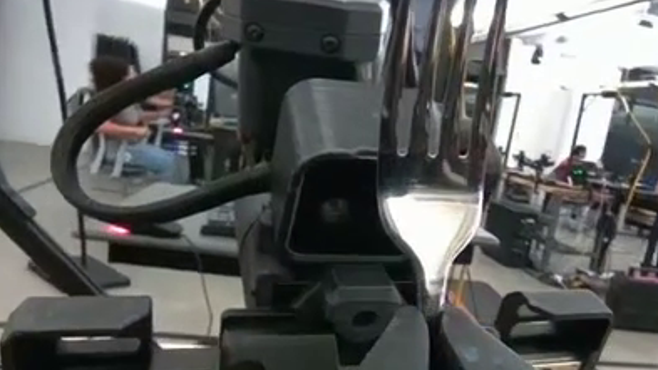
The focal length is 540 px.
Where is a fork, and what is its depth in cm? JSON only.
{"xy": [431, 179], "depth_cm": 11.6}
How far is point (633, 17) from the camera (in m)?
5.081
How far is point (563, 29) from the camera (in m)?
5.257
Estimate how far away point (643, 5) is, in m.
5.009
